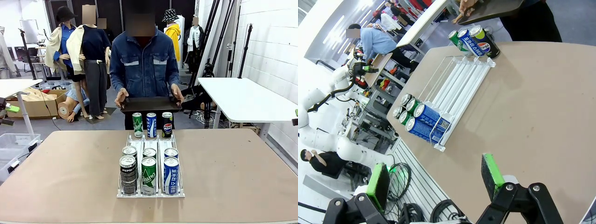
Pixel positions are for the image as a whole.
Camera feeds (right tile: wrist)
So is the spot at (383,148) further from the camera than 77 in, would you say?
yes

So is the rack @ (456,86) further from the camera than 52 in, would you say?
no

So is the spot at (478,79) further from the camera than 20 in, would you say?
yes

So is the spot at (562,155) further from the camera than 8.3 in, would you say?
yes

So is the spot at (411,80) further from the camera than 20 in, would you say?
yes

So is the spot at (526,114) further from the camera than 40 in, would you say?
no

